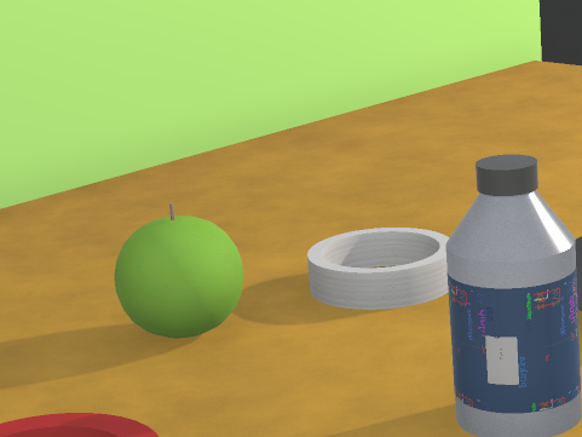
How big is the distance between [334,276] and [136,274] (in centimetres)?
13.0

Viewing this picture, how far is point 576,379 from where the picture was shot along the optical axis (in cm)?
79.8

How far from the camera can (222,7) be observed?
1.414 meters

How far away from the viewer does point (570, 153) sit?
51.83 inches

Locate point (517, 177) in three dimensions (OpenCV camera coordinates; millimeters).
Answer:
(108, -20, 770)

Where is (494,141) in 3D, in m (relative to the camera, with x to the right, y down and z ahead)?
(0.174, -0.066, 1.377)

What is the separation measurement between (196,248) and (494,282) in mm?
231

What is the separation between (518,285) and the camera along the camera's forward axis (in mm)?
767

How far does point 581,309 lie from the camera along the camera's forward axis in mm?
918

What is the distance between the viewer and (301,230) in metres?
1.169

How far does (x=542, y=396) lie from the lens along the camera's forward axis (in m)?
0.784

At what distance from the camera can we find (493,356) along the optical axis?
2.562ft

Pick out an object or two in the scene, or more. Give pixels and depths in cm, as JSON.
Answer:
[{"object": "bottle", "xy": [513, 309], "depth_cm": 77.1}]
